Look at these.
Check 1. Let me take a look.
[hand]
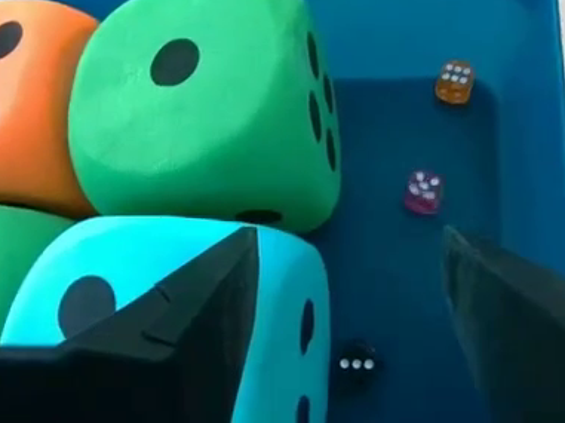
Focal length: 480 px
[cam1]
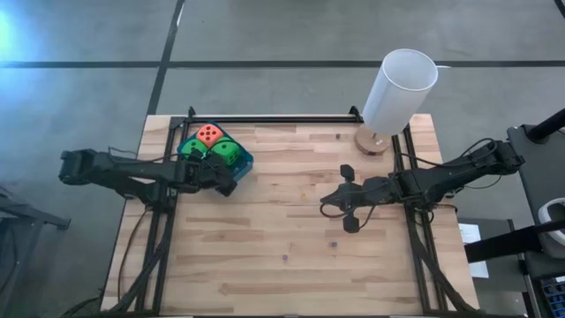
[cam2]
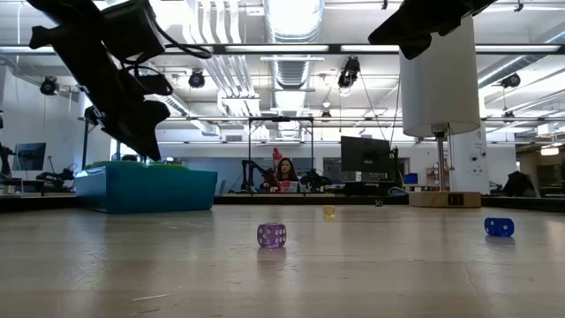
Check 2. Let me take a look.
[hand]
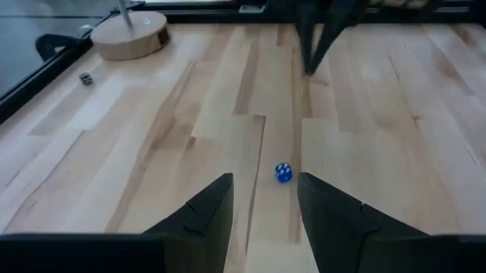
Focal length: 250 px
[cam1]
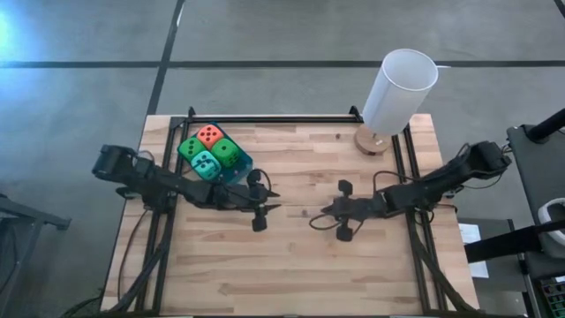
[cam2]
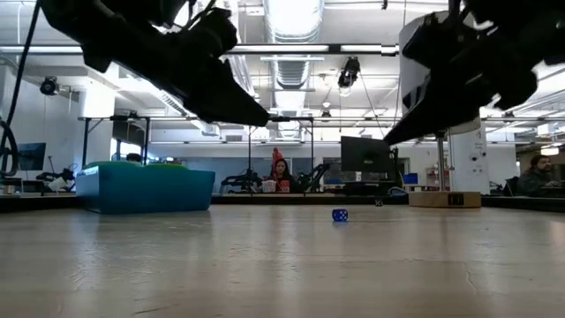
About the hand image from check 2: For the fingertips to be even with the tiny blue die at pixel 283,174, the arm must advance twelve centimetres.
